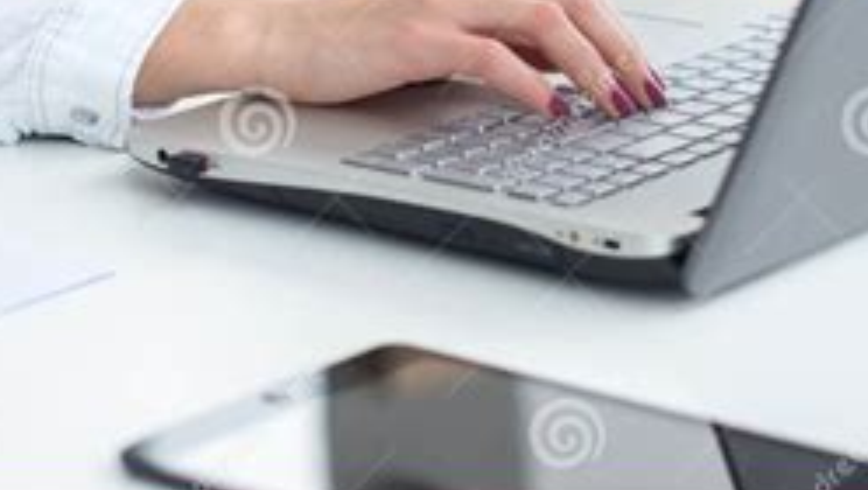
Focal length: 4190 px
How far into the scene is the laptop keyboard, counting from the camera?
Close to 1.52 meters.
